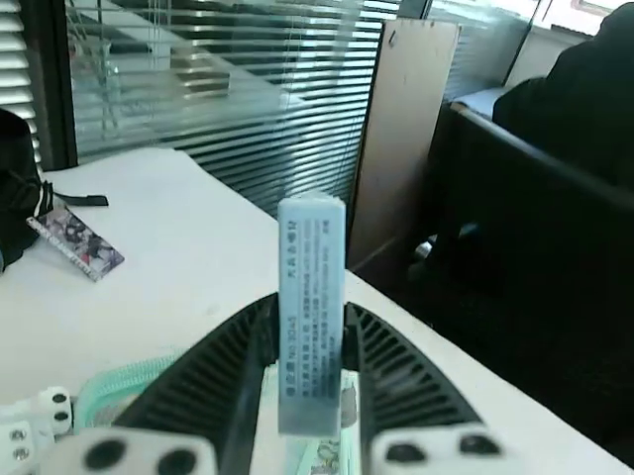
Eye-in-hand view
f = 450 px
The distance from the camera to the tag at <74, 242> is 52.1 cm.
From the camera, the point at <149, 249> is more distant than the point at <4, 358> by 17.0 cm.
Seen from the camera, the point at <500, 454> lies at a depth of 7.3 cm.
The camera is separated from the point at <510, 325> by 90.0 cm.
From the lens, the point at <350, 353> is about 12.9 cm away.
